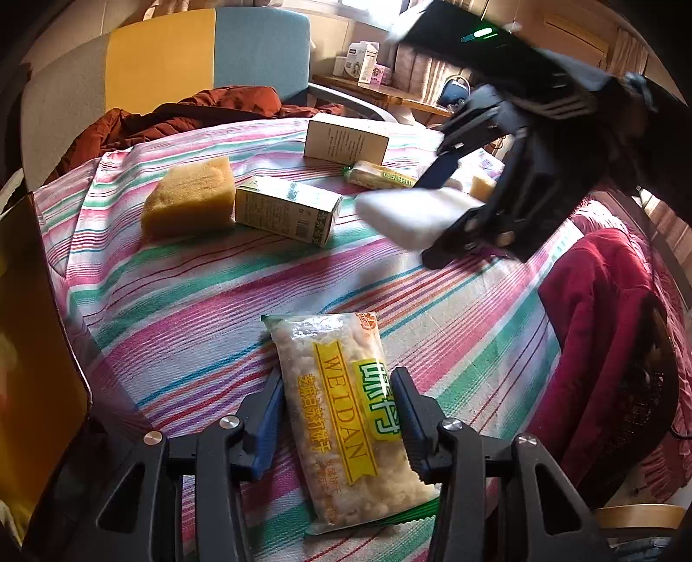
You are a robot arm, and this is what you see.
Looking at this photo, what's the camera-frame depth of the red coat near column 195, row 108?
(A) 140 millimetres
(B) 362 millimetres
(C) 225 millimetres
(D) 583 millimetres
B

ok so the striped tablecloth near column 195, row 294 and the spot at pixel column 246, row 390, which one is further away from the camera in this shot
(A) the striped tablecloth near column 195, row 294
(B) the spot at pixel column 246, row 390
A

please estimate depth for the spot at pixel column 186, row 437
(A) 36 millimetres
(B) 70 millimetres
B

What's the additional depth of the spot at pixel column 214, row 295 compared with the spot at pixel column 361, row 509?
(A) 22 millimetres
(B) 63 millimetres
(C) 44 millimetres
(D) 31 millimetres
B

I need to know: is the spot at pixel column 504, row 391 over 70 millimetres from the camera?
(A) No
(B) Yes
B

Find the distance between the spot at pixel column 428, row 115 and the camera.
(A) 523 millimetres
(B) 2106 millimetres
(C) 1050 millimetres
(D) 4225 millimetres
C

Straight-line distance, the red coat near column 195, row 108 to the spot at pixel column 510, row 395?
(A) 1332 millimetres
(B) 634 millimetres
B

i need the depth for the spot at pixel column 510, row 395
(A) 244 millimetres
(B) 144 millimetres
B

